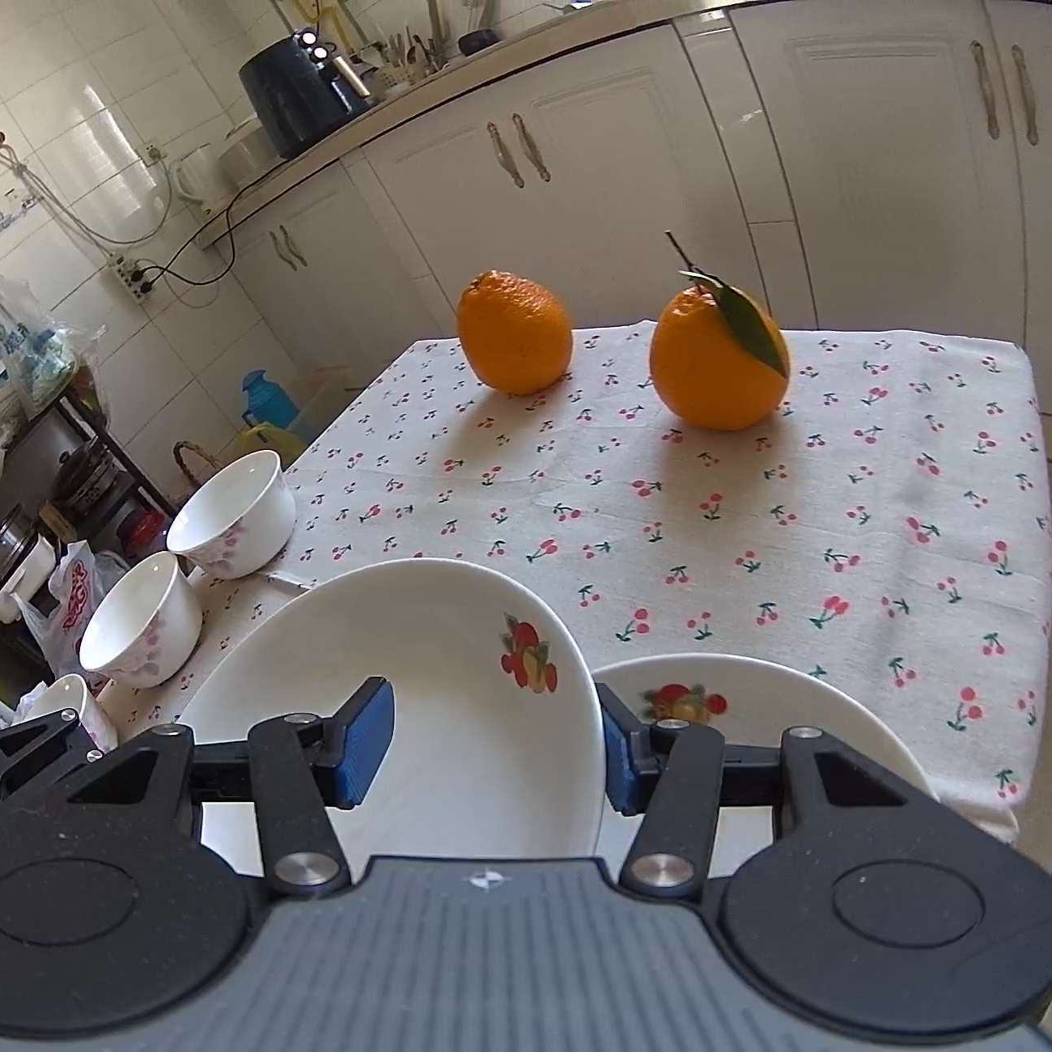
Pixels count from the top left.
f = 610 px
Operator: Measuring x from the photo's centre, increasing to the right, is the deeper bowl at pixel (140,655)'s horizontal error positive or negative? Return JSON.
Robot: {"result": "negative"}
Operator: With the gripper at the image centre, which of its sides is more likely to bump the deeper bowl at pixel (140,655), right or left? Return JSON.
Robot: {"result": "left"}
